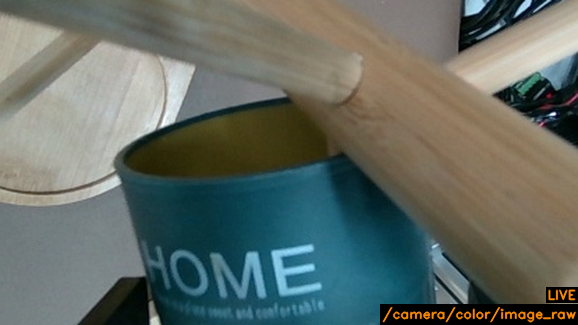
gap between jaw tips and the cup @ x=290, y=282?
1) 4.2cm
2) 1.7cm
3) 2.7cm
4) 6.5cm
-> 4
